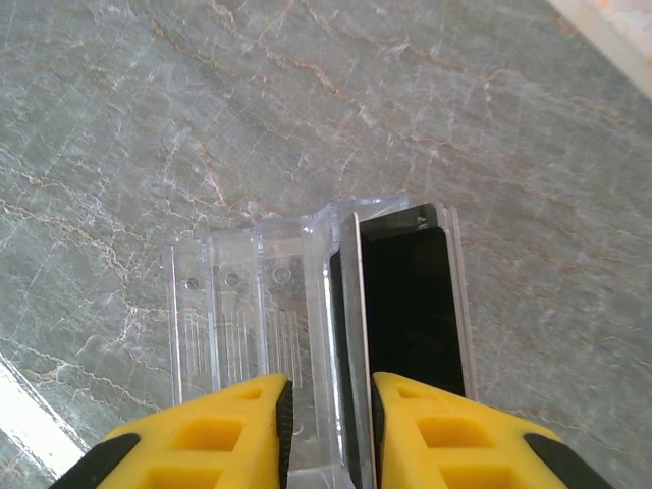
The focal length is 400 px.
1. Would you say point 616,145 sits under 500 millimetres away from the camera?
yes
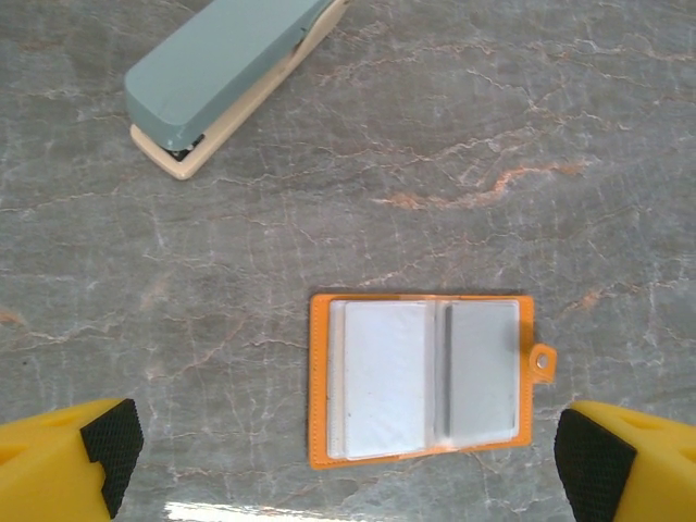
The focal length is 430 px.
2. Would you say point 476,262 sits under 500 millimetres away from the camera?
yes
